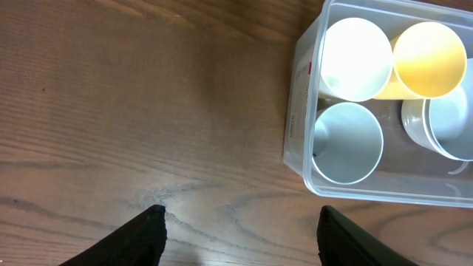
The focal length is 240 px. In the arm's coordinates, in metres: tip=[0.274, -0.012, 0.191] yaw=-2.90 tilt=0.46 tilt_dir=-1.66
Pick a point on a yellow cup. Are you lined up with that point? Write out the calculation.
Yellow cup: at (429, 52)
Where the gripper would land: (211, 157)
Offset right in the image: about 0.223 m
Offset up in the image: about 0.118 m
Image right, in the arm's axes = (cos(yaw), sin(yaw)) = (cos(-2.90), sin(-2.90)) = (-0.971, -0.239)
Image up, in the arm's axes = (-sin(yaw), cos(yaw)) = (0.239, -0.971)
Move = offset right * image right + offset up * image up = 0.223 * (-0.971, -0.239) + 0.118 * (0.239, -0.971) = (-0.188, -0.168) m
Goal = tip + move = (0.274, -0.012) + (-0.188, -0.168) = (0.086, -0.180) m
Length of the move = sqrt((-0.188)^2 + (-0.168)^2) = 0.252 m
Lined up (within 0.02 m)? 0.252 >= 0.02, so no
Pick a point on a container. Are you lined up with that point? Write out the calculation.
Container: at (416, 177)
Where the gripper would land: (211, 157)
Offset right in the image: about 0.288 m
Offset up in the image: about -0.031 m
Image right, in the arm's axes = (cos(yaw), sin(yaw)) = (cos(-2.90), sin(-2.90)) = (-0.971, -0.239)
Image up, in the arm's axes = (-sin(yaw), cos(yaw)) = (0.239, -0.971)
Move = offset right * image right + offset up * image up = 0.288 * (-0.971, -0.239) + (-0.031) * (0.239, -0.971) = (-0.287, -0.039) m
Goal = tip + move = (0.274, -0.012) + (-0.287, -0.039) = (-0.013, -0.051) m
Length of the move = sqrt((-0.287)^2 + (-0.039)^2) = 0.290 m
Lined up (within 0.02 m)? 0.290 >= 0.02, so no
